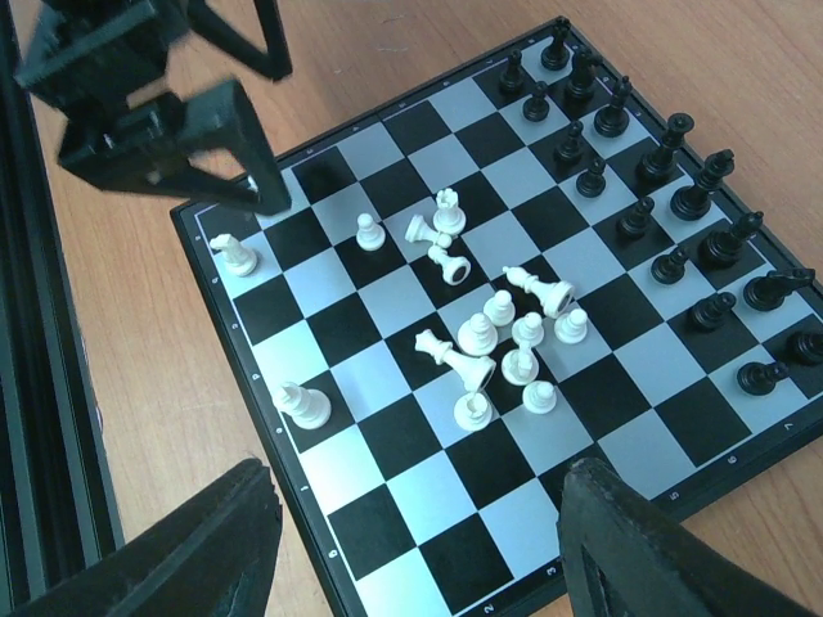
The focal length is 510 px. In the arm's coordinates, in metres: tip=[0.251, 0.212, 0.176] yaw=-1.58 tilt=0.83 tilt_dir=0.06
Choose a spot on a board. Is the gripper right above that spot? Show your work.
Board: pixel (427, 517)
Where the gripper would land: (442, 500)
Offset right in the picture ~ -0.007 m
Offset up in the picture ~ -0.007 m
Picture right, in the arm's axes = (cos(yaw), sin(yaw)) = (cos(-1.58), sin(-1.58)) = (-0.009, -1.000)
Picture up, in the arm's axes = (-sin(yaw), cos(yaw)) = (1.000, -0.009)
Move = offset right * picture right + offset up * picture up = -0.007 * (-0.009, -1.000) + (-0.007) * (1.000, -0.009) = (-0.007, 0.007) m
Goal = tip + move = (0.251, 0.212) + (-0.007, 0.007) = (0.244, 0.219) m
Length of the move = sqrt((-0.007)**2 + 0.007**2) = 0.010 m
Lined up (within 0.02 m)? 0.010 < 0.02, so yes
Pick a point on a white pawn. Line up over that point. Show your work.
White pawn: pixel (238, 257)
Where the gripper would land: (442, 500)
Offset right in the picture ~ -0.109 m
Offset up in the picture ~ 0.122 m
Picture right, in the arm's axes = (cos(yaw), sin(yaw)) = (cos(-1.58), sin(-1.58)) = (-0.009, -1.000)
Picture up, in the arm's axes = (-sin(yaw), cos(yaw)) = (1.000, -0.009)
Move = offset right * picture right + offset up * picture up = -0.109 * (-0.009, -1.000) + 0.122 * (1.000, -0.009) = (0.123, 0.108) m
Goal = tip + move = (0.251, 0.212) + (0.123, 0.108) = (0.374, 0.320) m
Length of the move = sqrt(0.123**2 + 0.108**2) = 0.164 m
Lined up already (within 0.02 m)? 0.164 >= 0.02, so no
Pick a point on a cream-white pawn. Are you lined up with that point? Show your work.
Cream-white pawn: pixel (572, 324)
Where the gripper would land: (442, 500)
Offset right in the picture ~ 0.063 m
Offset up in the picture ~ 0.078 m
Picture right, in the arm's axes = (cos(yaw), sin(yaw)) = (cos(-1.58), sin(-1.58)) = (-0.009, -1.000)
Picture up, in the arm's axes = (-sin(yaw), cos(yaw)) = (1.000, -0.009)
Move = offset right * picture right + offset up * picture up = 0.063 * (-0.009, -1.000) + 0.078 * (1.000, -0.009) = (0.077, -0.064) m
Goal = tip + move = (0.251, 0.212) + (0.077, -0.064) = (0.328, 0.148) m
Length of the move = sqrt(0.077**2 + (-0.064)**2) = 0.100 m
Lined up (within 0.02 m)? 0.100 >= 0.02, so no
